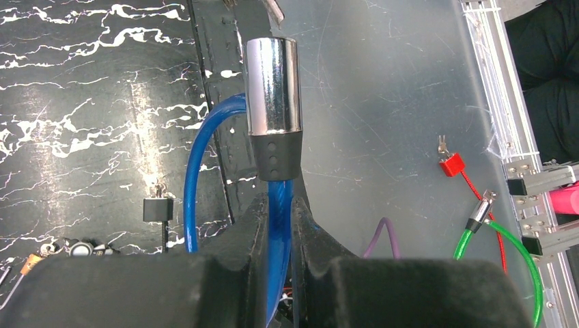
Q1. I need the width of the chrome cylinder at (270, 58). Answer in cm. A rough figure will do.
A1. 2 cm

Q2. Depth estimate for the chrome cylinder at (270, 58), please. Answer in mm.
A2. 117 mm

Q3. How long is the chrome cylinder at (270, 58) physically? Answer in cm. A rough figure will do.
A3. 4 cm

